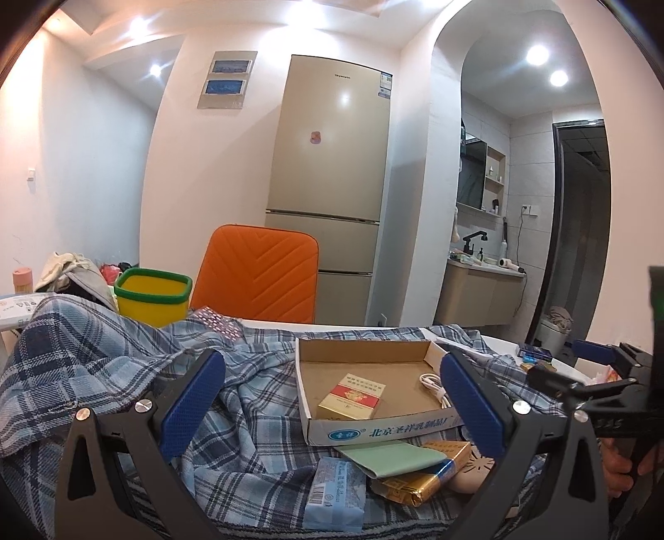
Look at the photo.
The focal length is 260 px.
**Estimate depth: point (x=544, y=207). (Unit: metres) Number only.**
1.461

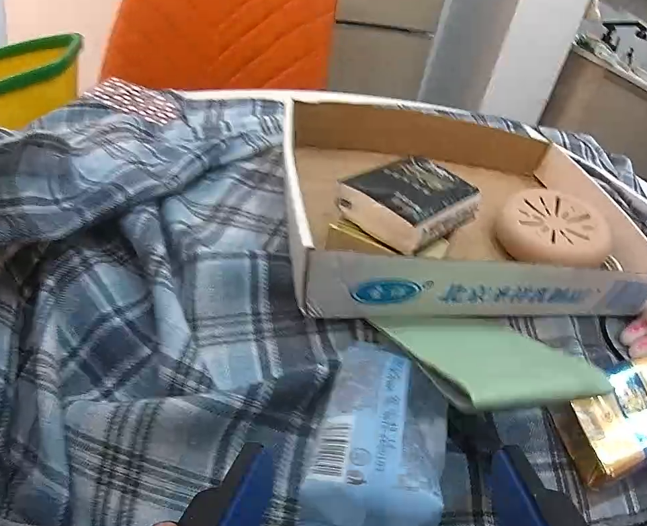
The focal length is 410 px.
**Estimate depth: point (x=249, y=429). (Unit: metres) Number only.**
0.144

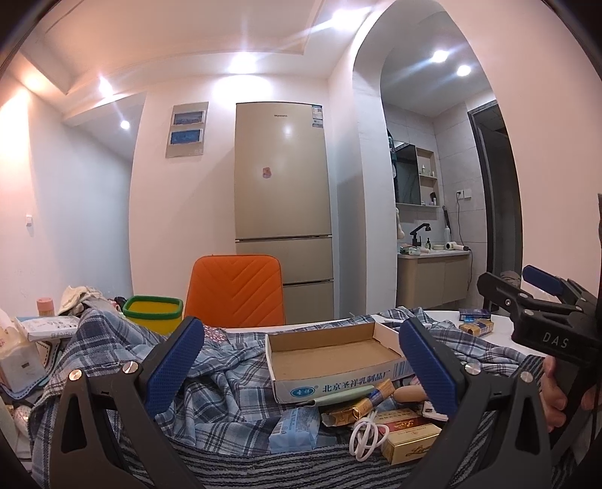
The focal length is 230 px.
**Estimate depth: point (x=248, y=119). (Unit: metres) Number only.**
1.136

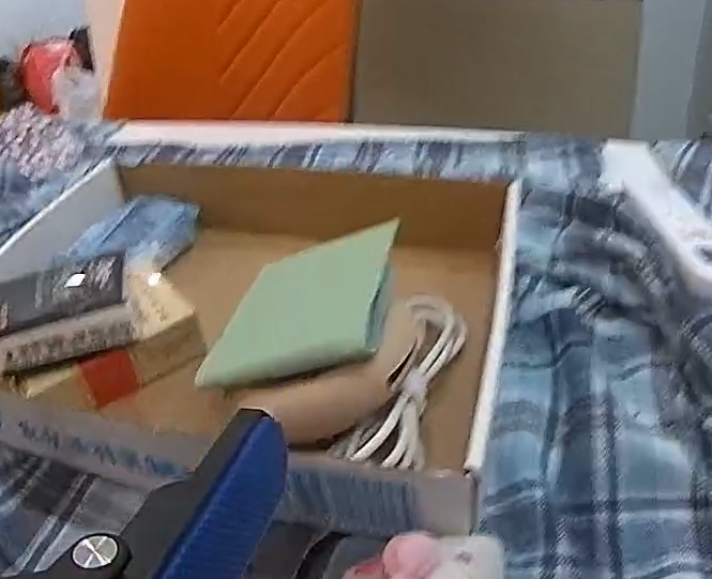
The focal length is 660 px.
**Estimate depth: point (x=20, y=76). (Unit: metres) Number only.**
2.700

